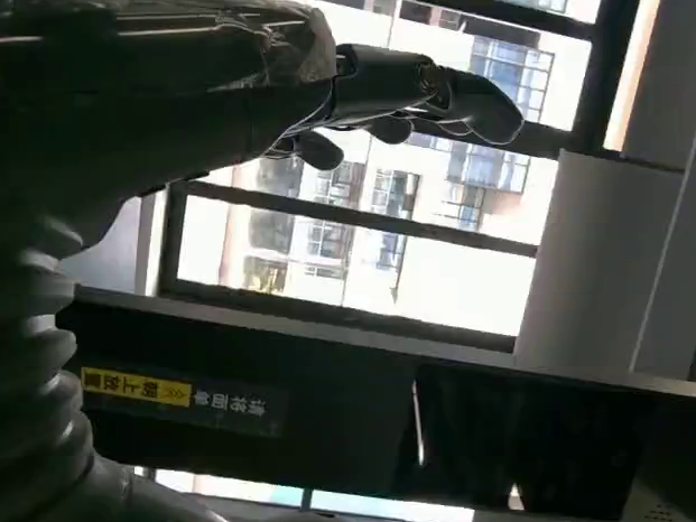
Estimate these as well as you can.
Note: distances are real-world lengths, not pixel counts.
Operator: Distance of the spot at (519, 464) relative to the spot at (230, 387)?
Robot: about 28.0 centimeters
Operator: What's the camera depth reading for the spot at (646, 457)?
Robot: about 42.7 centimeters
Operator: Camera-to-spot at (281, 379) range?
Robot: about 44.7 centimeters
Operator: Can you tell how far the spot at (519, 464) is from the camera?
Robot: about 43.9 centimeters
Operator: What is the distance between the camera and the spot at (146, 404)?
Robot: about 46.2 centimeters
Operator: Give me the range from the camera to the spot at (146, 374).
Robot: about 45.8 centimeters
